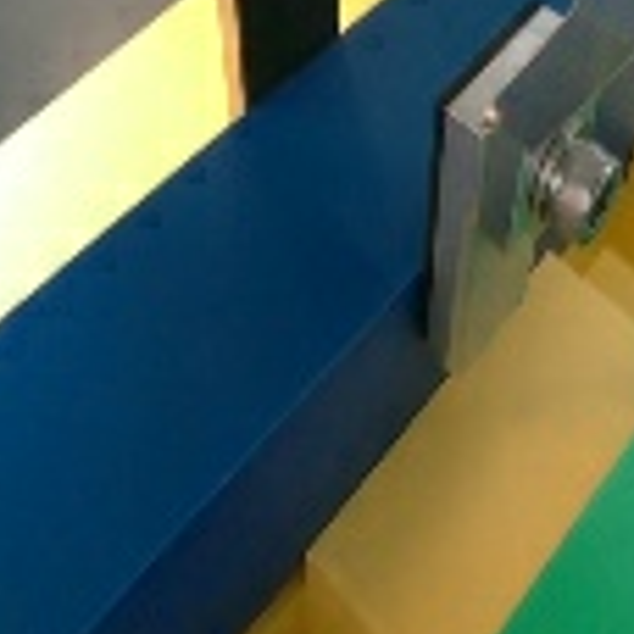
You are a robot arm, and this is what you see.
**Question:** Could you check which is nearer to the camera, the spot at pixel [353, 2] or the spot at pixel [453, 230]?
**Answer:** The spot at pixel [453, 230] is closest.

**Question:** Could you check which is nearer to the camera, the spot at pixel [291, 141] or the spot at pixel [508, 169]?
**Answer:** The spot at pixel [508, 169] is closest.

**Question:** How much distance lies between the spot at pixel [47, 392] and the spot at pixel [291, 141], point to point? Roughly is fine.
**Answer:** Roughly 0.05 m in a straight line.

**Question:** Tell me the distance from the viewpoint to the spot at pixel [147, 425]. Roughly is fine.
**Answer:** It's roughly 0.12 m from the lens.

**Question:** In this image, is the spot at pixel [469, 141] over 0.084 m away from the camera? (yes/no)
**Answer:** Yes

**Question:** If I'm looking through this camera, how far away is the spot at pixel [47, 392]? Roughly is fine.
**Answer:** Around 0.13 m.

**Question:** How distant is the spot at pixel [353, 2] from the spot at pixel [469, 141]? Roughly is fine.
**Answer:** I'd say 0.10 m.

